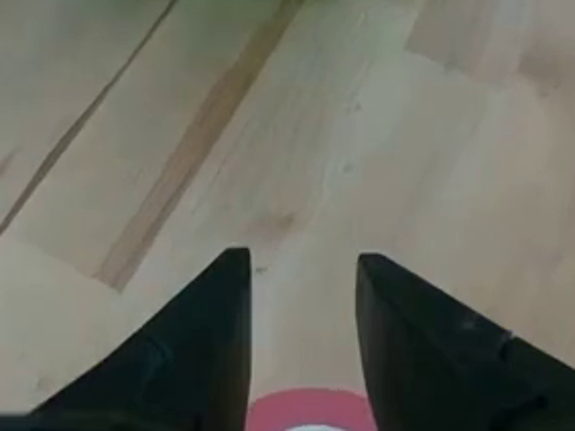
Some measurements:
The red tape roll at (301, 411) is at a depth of 173 mm.
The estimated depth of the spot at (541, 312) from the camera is 218 mm.
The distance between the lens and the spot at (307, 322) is 206 mm.
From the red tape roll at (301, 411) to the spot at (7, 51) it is 165 mm.
